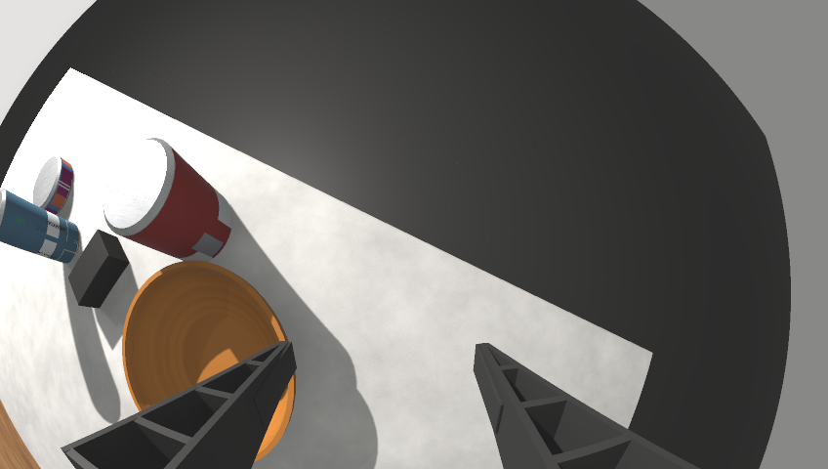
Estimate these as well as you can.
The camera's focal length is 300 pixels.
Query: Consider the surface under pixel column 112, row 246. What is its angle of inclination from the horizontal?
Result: 90 degrees
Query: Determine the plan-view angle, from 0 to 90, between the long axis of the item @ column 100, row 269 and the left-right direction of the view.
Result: 49 degrees
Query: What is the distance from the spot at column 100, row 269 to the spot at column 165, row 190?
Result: 17.0 cm
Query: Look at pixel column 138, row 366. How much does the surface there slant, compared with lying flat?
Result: 71 degrees
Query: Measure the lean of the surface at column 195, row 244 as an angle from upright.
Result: 0 degrees
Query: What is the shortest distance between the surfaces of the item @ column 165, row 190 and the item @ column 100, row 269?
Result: 6.9 cm
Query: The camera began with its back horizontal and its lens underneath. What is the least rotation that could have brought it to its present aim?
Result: 17 degrees
